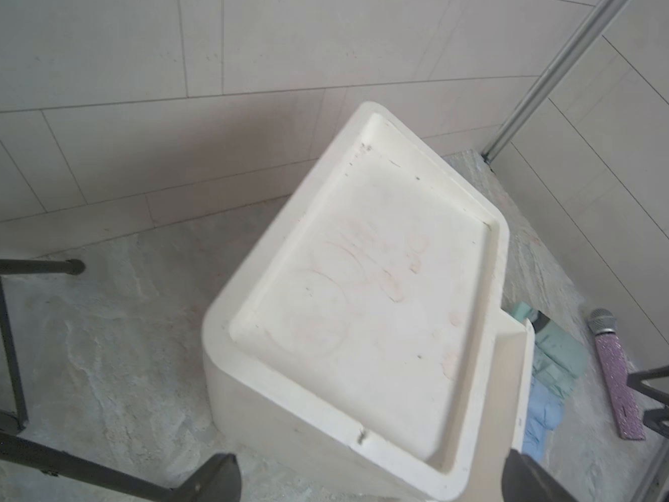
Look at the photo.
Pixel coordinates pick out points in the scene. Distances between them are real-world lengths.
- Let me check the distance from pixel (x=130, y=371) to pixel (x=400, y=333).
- 33.6 cm
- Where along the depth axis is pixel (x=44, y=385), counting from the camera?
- 39.2 cm
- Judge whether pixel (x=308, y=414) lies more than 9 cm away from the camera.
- Yes
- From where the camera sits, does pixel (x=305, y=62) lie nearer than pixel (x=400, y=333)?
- No
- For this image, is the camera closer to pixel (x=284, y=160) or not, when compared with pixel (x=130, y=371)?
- No
